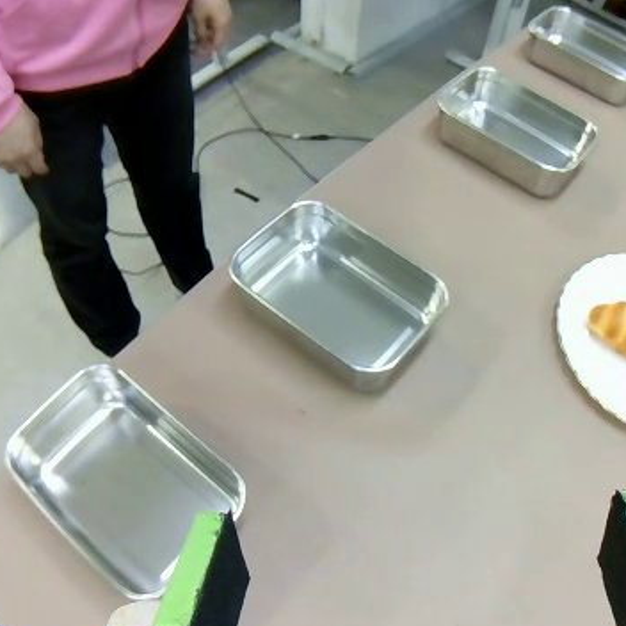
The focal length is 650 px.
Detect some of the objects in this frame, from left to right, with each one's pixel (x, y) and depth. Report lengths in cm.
silver metal tray: [109, 466], 52.0 cm
silver metal tray: [356, 304], 62.9 cm
silver metal tray: [518, 134], 79.6 cm

